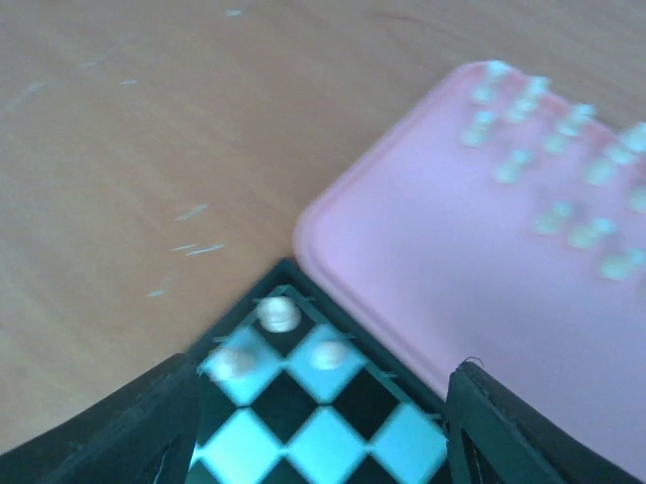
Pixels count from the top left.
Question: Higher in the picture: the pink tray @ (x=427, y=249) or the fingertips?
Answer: The pink tray @ (x=427, y=249) is higher in the picture.

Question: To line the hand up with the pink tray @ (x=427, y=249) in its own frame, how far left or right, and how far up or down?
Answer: The gripper should go 6.5 centimeters right and 4.6 centimeters down.

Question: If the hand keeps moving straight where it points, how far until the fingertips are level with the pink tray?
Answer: Something like 16.3 centimeters.

